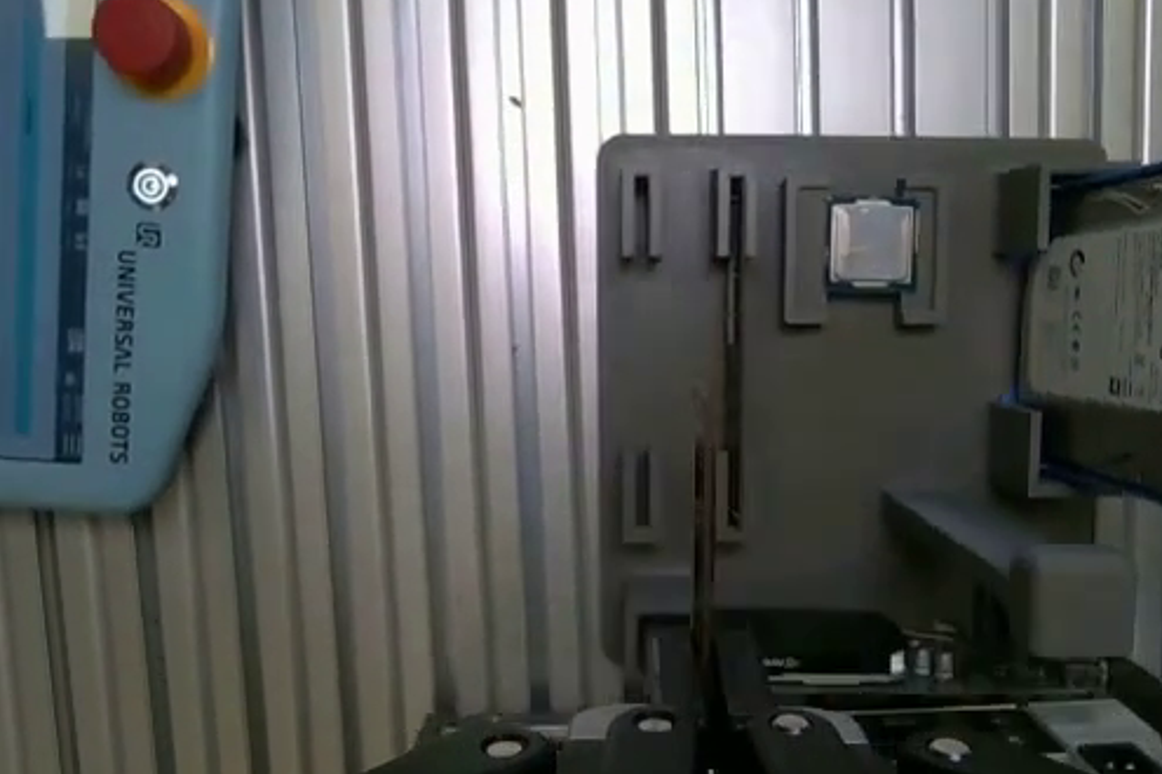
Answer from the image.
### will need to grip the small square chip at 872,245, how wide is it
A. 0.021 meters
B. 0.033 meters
B

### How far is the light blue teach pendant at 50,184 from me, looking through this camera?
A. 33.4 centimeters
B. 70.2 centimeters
A

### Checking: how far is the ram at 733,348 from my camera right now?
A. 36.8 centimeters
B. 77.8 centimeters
A

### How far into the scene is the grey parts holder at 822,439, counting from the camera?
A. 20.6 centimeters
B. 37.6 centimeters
B

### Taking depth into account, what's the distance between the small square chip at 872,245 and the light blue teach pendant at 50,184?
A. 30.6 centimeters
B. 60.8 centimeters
A

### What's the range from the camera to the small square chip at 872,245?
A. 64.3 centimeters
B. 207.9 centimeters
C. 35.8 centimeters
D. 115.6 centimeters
C

